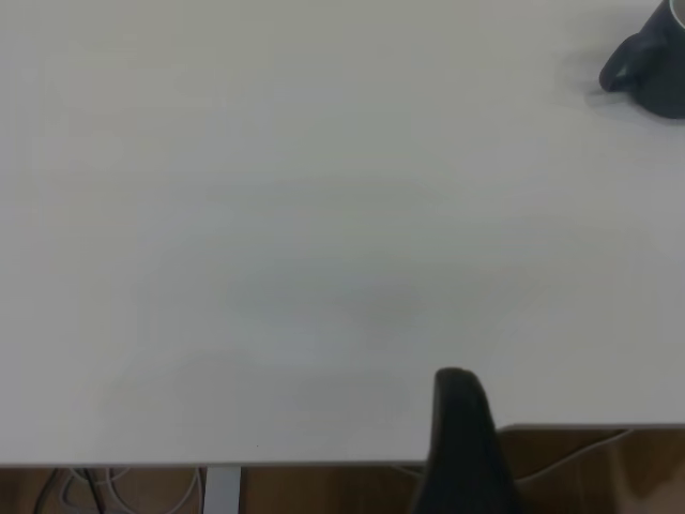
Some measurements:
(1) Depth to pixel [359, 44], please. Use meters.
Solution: 0.620 m
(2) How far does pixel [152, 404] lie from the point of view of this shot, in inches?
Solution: 18.6 in
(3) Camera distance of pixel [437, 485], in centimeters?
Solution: 8.9 cm
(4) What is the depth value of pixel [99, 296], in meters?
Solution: 0.507 m
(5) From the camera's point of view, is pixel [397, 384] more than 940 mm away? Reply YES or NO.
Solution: NO
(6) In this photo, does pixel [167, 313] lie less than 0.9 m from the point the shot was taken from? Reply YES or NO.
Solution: YES
